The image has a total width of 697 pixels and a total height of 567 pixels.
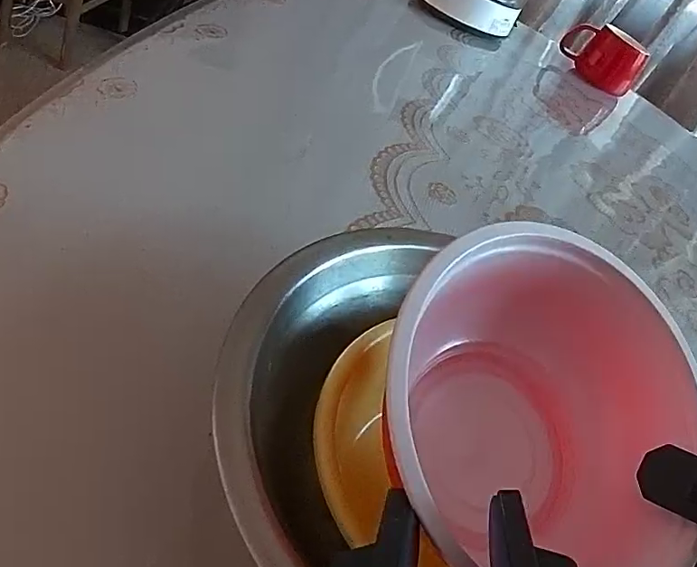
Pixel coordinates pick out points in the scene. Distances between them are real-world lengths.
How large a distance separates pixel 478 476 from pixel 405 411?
61mm

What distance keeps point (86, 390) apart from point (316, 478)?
0.095m

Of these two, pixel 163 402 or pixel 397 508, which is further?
pixel 163 402

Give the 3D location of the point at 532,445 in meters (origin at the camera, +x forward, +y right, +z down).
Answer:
(0.171, 0.060, 0.053)

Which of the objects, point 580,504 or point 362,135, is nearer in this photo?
point 580,504

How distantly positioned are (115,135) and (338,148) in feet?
0.446

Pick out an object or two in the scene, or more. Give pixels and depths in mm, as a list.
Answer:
- red mug (607, 59): 677 mm
- yellow bowl (354, 443): 160 mm
- steel basin (277, 307): 168 mm

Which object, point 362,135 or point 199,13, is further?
point 199,13

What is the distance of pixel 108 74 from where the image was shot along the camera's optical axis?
320 mm

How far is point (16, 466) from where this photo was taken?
6.17 inches

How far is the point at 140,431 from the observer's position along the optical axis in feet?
0.597

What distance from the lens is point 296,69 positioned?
0.399 m

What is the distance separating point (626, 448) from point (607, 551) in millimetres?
36

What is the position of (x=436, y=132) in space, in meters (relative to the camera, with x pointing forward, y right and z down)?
(0.404, 0.062, -0.114)

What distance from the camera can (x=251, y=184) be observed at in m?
0.290

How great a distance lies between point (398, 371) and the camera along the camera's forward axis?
120 mm

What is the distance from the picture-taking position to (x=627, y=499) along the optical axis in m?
0.152

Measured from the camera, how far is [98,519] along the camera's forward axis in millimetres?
156
